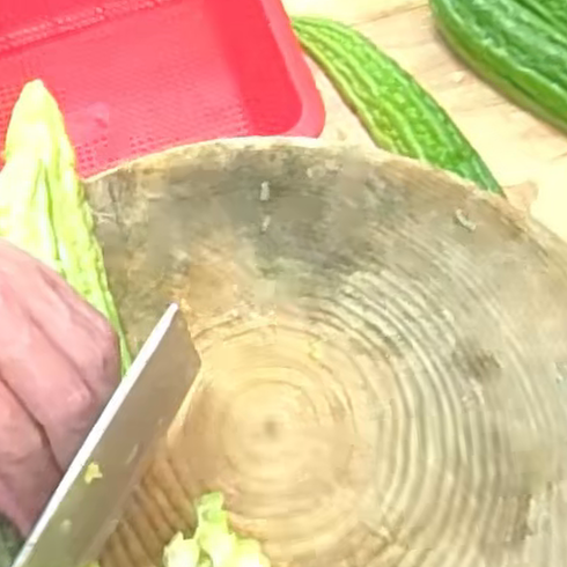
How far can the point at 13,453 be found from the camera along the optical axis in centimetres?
29.9

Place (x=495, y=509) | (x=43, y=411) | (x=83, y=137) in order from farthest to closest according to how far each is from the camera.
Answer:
(x=83, y=137)
(x=495, y=509)
(x=43, y=411)

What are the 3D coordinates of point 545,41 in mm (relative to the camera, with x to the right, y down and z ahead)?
(177, -164, 568)

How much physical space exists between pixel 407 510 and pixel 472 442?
0.138 feet

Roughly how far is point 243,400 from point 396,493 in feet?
0.263

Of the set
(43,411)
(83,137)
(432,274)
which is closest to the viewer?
(43,411)

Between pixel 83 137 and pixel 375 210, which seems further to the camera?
pixel 83 137

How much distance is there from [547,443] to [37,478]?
0.217m

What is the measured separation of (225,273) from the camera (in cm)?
40.9

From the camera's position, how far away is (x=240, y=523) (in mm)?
370

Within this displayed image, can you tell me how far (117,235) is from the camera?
1.365ft

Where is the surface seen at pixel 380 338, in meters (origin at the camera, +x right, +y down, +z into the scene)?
(0.045, 0.026, 0.394)

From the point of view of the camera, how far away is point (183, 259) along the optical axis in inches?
16.21

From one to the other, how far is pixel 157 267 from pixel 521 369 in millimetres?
180

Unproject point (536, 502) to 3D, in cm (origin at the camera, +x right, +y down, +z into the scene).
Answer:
(10.9, 9.4, 36.2)

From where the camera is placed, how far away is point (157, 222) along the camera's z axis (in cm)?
41.7

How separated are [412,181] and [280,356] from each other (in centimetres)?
11.1

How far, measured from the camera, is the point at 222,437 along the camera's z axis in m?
0.382

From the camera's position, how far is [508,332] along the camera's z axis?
390 millimetres

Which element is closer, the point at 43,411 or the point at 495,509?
the point at 43,411

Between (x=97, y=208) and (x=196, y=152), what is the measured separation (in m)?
0.058

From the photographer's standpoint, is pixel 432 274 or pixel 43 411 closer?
pixel 43 411

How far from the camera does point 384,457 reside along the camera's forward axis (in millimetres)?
373
